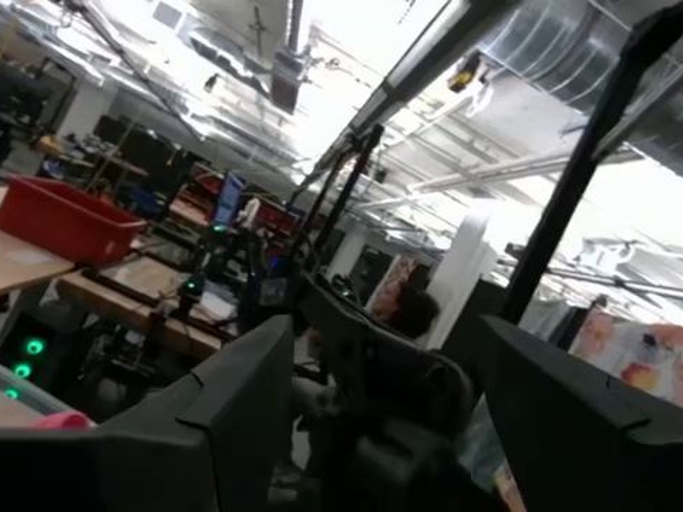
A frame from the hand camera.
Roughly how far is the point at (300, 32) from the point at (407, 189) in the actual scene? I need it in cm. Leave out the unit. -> 248.1
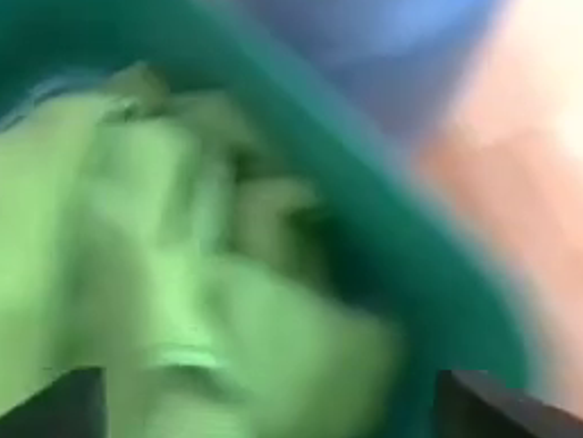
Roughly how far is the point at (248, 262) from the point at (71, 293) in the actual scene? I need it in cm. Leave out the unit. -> 6.3
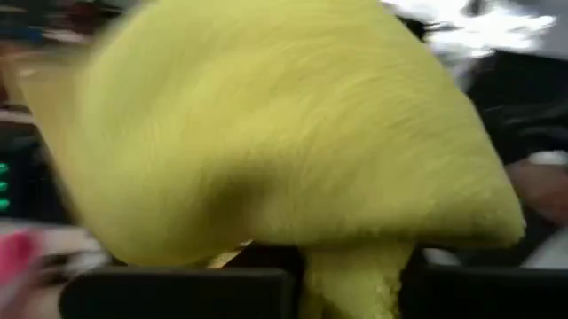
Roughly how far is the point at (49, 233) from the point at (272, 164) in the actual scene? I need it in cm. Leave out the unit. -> 79.3
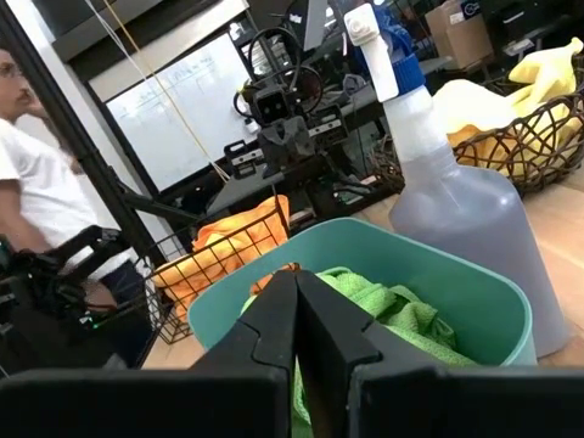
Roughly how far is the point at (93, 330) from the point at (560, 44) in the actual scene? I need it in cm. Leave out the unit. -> 260.8
